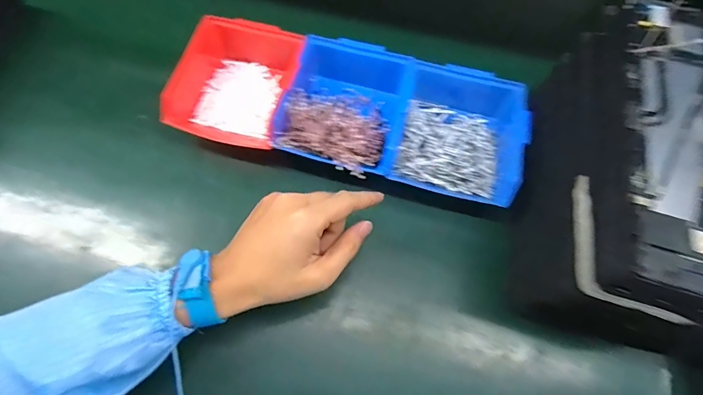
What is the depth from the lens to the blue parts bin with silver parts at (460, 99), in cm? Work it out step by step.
Edge pixels: (411, 101), (530, 130)
Actual span across the view ≈ 13.3 cm
Apparent span = sqrt((530 - 411)^2 + (130 - 101)^2) = 122 px
Focal length ≈ 390 px
Depth = focal length * actual span / apparent span = 390 * 13.3 / 122 = 42.5 cm
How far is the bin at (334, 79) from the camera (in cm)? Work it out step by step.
Edge pixels: (282, 96), (401, 138)
Actual span across the view ≈ 13.9 cm
Apparent span = sqrt((401 - 282)^2 + (138 - 96)^2) = 126 px
Depth = focal length * actual span / apparent span = 390 * 13.9 / 126 = 43.0 cm
